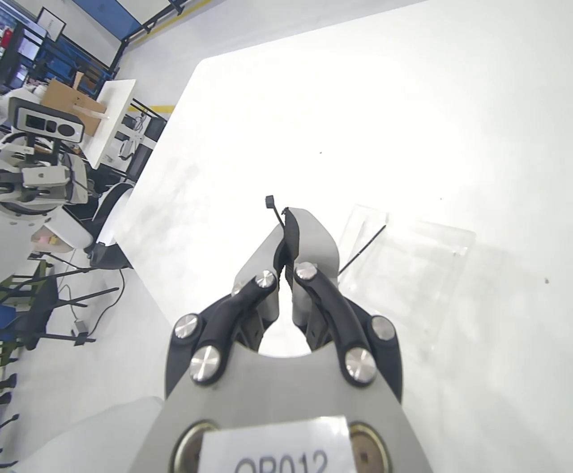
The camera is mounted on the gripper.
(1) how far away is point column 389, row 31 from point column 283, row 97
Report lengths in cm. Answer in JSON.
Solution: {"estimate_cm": 17.1}
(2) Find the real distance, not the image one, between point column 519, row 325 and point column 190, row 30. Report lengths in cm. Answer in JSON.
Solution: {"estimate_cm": 360.7}
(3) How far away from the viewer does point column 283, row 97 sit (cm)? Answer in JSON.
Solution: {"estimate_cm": 35.4}
